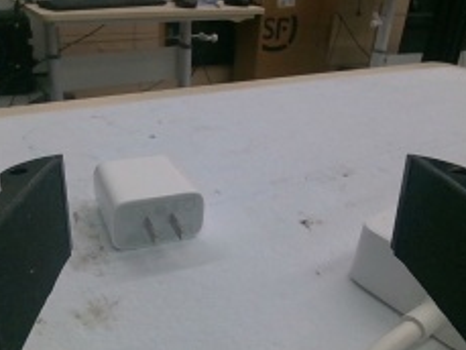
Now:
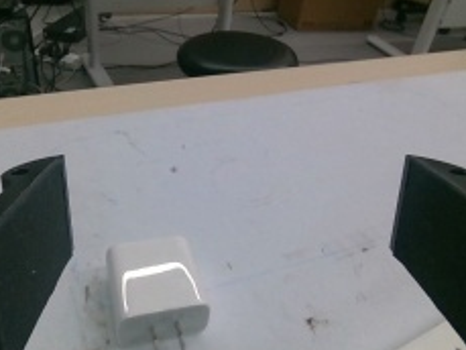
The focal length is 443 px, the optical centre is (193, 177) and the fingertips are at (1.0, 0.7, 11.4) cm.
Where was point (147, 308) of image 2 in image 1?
[139, 196]
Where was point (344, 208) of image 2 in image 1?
[321, 151]
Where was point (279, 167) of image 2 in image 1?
[254, 130]
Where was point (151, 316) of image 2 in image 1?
[145, 204]
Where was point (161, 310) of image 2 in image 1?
[155, 196]
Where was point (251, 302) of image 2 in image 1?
[243, 214]
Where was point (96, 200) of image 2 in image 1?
[79, 158]
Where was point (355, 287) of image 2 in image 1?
[342, 199]
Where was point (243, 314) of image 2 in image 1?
[237, 222]
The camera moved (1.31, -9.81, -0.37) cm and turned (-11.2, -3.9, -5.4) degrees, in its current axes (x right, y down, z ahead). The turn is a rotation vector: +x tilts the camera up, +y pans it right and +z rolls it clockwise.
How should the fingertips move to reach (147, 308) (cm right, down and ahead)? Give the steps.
In image 1: (139, 196)
Lens distortion: small
With the camera's turn undone = (139, 196) rotated by (11.2, 3.9, 5.4) degrees = (172, 105)
Shift in y = 105 − 308 = -203 px
Pixels from centre = 105 − 177 = -72 px
Depth = (focal length × move down − pixels from centre × move ahead) / shift = (443 × (-9.81) − (-72) × (-0.37)) / (-203) = (-4345.83 − 26.64) / (-203) = -4372.47 / (-203) = 21.5 cm
Right of the camera = (x − centre x) × depth / focal length = (147 − 193) × 21.5 / 443 = -2.2 cm
Down from the camera = (y − centre y) × depth / focal length = (308 − 177) × 21.5 / 443 = 6.4 cm
Offset = (right, down, depth) − fingertips = (-2.2, 6.4, 21.5) − (1.0, 0.7, 11.4) = (-3.2, 5.7, 10.1) cm
Would closing now pinch that exact spot? no
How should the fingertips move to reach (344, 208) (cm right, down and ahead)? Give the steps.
In image 1: (321, 151)
Lens distortion: small
With the camera's turn undone = (321, 151) rotated by (11.2, 3.9, 5.4) degrees = (365, 75)
Shift in y = 75 − 208 = -133 px
Pixels from centre = 75 − 177 = -102 px
Depth = (focal length × move down − pixels from centre × move ahead) / shift = (443 × (-9.81) − (-102) × (-0.37)) / (-133) = (-4345.83 − 37.74) / (-133) = -4383.57 / (-133) = 33.0 cm
Right of the camera = (x − centre x) × depth / focal length = (344 − 193) × 33.0 / 443 = 11.2 cm
Down from the camera = (y − centre y) × depth / focal length = (208 − 177) × 33.0 / 443 = 2.3 cm
Offset = (right, down, depth) − fingertips = (11.2, 2.3, 33.0) − (1.0, 0.7, 11.4) = (10.2, 1.6, 21.6) cm
Would closing now pinch that exact spot? no
